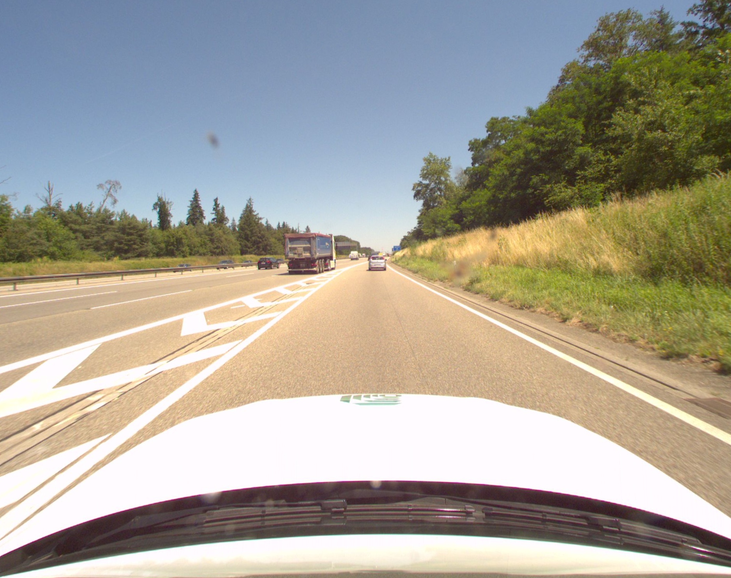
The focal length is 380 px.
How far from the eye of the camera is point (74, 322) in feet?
29.7

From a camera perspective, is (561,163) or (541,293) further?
(561,163)

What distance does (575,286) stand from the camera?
9.70 m

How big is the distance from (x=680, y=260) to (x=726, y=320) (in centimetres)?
257

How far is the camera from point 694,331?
5543 millimetres

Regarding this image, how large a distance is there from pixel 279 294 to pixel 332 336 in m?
8.06

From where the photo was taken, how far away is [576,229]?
43.9ft

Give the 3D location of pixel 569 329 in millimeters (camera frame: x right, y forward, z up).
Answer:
(3855, 7233, -719)

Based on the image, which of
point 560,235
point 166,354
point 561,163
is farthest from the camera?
point 561,163

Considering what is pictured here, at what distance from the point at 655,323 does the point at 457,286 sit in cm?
982

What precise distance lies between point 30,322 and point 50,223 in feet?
250

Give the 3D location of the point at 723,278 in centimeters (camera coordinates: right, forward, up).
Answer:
(640, 677, 21)

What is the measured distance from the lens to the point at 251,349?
619 centimetres

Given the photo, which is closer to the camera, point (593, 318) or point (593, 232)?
point (593, 318)

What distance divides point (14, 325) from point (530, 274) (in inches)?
557

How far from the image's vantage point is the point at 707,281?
22.8ft

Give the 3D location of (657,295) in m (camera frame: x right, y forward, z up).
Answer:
(5.29, 6.89, -0.10)

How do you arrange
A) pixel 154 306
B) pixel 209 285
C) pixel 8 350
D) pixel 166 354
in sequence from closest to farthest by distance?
pixel 166 354 < pixel 8 350 < pixel 154 306 < pixel 209 285

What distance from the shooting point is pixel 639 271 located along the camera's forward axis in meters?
8.68

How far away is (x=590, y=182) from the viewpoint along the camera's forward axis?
837 inches

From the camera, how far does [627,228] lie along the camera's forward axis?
36.4ft

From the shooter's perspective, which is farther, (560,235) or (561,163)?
(561,163)

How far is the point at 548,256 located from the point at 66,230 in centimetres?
8502
